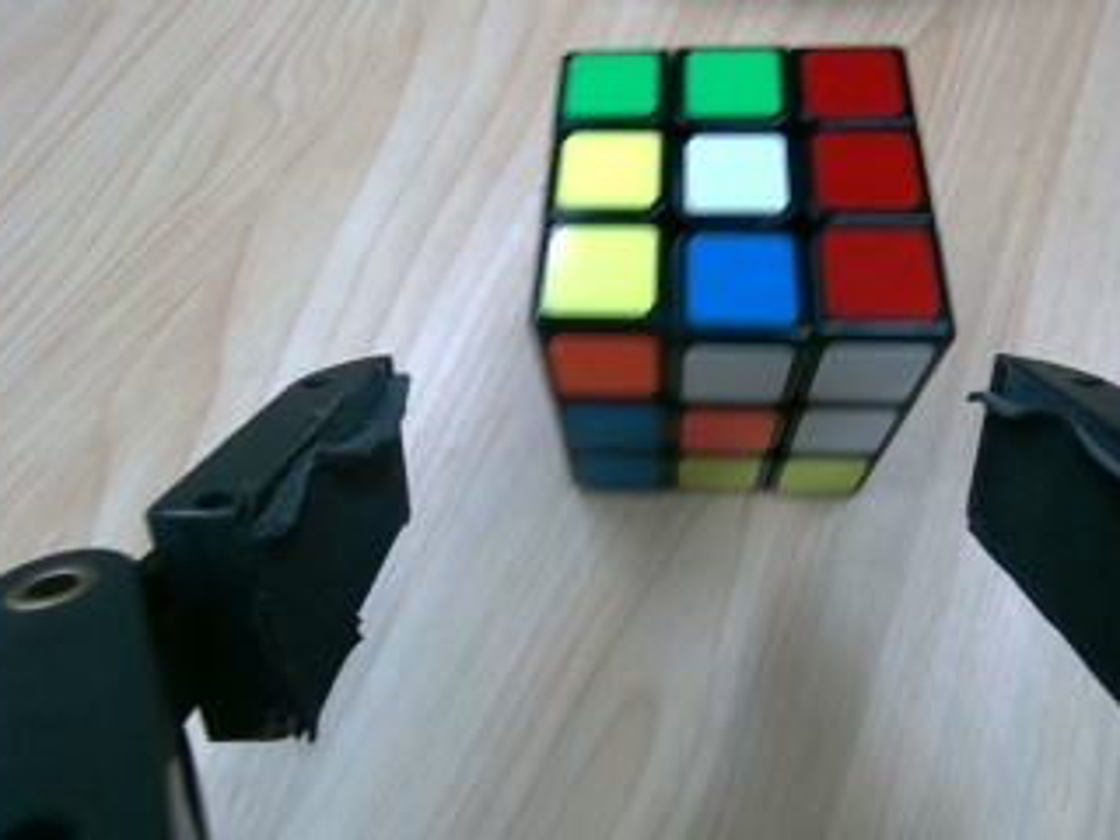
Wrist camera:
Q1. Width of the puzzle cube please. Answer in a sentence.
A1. I'd say 53 millimeters.

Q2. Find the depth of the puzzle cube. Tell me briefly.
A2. Close to 102 millimeters.

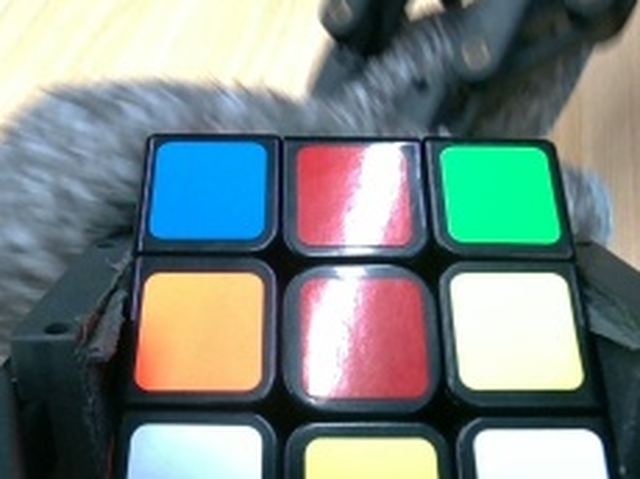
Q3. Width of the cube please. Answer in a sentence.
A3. I'd say 20 millimeters.

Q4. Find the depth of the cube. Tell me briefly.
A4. Close to 81 millimeters.

